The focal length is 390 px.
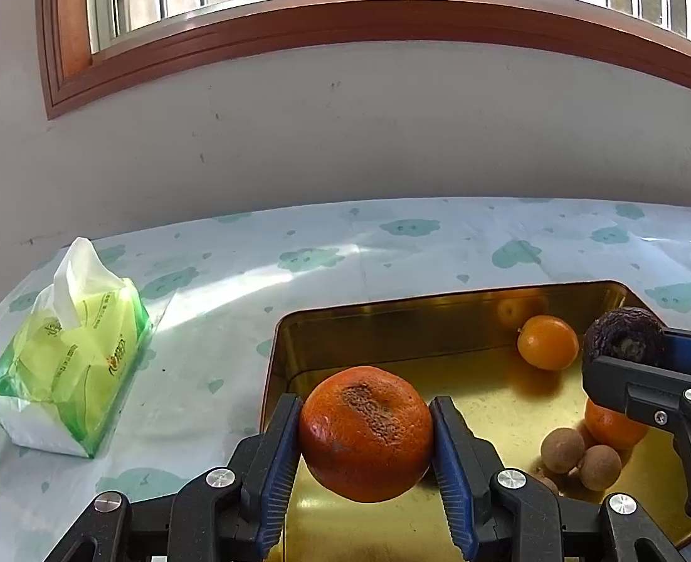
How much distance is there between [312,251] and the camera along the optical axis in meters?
0.39

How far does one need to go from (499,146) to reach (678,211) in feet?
1.08

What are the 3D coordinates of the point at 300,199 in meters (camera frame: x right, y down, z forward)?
(-0.075, -0.135, 0.623)

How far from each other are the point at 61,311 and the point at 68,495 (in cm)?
11.6

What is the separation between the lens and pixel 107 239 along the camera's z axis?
19.17 inches

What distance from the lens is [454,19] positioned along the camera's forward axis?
0.45m

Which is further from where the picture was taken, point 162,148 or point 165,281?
point 162,148

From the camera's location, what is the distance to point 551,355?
0.693ft

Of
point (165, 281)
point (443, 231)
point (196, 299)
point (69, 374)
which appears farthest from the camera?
point (443, 231)

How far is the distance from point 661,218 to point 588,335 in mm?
497

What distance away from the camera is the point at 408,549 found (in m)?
0.14

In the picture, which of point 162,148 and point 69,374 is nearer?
point 69,374

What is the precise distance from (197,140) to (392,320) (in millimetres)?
513

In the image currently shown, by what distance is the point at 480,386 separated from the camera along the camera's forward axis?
223 mm

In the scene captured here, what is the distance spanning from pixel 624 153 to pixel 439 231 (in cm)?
44.1

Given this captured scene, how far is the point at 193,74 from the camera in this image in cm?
52.0

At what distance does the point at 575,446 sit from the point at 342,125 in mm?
529

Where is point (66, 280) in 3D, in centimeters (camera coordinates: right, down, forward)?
(-17.5, -0.4, 19.6)

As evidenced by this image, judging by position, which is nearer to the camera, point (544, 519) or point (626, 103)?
point (544, 519)

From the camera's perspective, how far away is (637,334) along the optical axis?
4.33 inches

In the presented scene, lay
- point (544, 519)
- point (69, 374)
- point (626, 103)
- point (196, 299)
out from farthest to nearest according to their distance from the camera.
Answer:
point (626, 103) > point (196, 299) > point (69, 374) > point (544, 519)

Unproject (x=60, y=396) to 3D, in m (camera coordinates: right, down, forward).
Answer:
(-0.170, 0.064, 0.175)

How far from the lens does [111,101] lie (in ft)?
1.76
